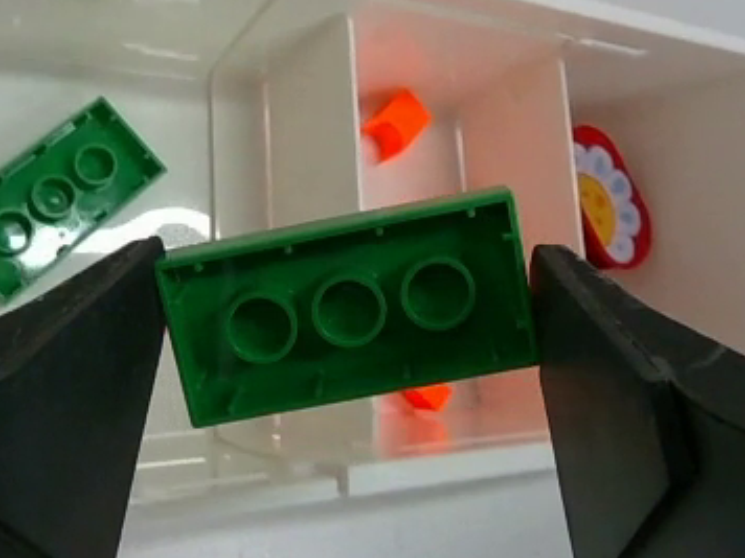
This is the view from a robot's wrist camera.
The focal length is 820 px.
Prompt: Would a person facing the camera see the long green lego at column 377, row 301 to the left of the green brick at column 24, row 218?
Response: Yes

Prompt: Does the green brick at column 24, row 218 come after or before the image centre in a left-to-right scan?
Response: Before

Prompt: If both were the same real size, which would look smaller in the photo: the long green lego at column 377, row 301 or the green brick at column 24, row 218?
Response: The green brick

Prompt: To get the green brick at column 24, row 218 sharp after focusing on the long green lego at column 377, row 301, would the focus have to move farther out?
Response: Yes

